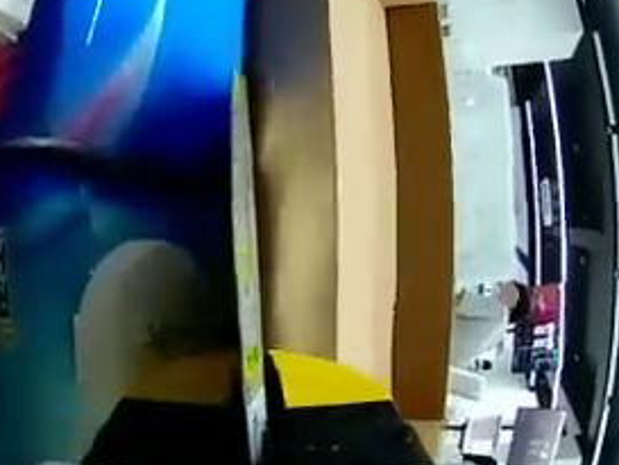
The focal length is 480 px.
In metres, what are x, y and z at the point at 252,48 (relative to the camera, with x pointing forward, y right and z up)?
(0.184, -0.022, 0.075)

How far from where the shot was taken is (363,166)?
0.224 meters

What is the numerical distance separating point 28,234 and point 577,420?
5.920 meters

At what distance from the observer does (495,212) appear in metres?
0.996

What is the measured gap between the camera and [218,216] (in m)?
0.157

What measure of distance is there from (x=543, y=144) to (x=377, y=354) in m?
5.533

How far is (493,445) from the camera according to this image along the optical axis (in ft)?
9.561

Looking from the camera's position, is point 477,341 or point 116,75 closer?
point 116,75

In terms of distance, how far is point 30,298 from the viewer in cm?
10.0

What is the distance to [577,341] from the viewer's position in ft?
16.128

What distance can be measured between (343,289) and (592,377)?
572.8 centimetres

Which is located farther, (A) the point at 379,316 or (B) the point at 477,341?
(B) the point at 477,341

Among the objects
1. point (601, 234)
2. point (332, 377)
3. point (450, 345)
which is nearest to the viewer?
point (332, 377)

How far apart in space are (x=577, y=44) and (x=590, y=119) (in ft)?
2.764

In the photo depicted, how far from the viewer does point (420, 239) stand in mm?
310

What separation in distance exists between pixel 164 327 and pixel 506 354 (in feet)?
10.695

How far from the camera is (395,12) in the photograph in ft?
1.037

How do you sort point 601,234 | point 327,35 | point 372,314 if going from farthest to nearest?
point 601,234, point 372,314, point 327,35

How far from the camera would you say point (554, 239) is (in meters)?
5.070

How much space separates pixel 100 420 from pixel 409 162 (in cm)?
25.6

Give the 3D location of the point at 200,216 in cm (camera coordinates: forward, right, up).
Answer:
(14.8, -3.4, 0.5)

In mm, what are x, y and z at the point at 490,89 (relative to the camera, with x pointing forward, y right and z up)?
(986, 415, 300)

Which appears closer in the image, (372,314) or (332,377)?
(332,377)
